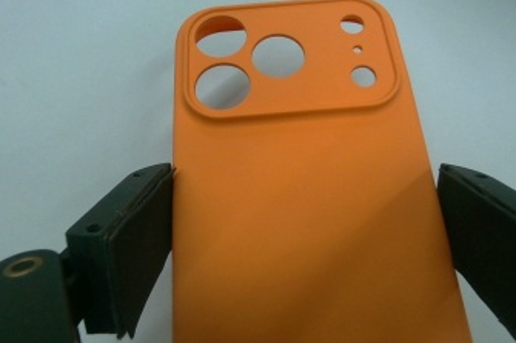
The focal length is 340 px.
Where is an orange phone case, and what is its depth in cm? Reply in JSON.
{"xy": [311, 259], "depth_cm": 8.0}
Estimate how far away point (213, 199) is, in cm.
8.5
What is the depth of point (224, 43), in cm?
16.1
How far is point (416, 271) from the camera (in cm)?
7.9
